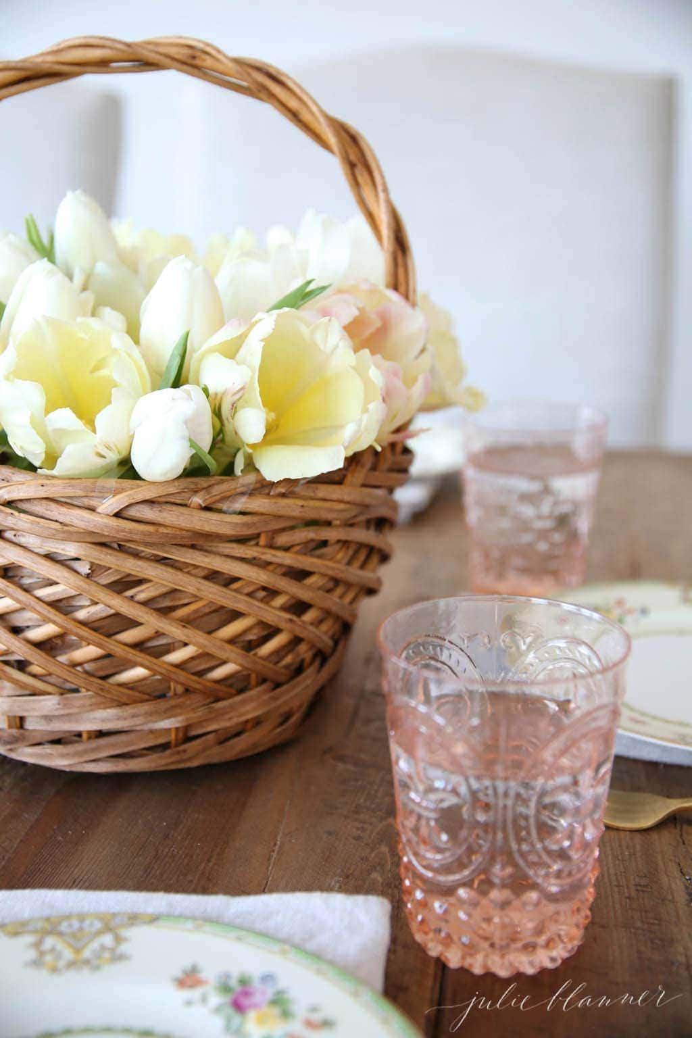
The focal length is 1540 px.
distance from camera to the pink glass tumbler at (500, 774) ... 50 centimeters
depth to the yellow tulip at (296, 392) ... 60 centimeters
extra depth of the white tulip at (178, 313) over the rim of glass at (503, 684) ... 10 centimeters
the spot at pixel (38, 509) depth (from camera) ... 57 centimeters
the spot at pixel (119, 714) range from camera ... 60 centimeters
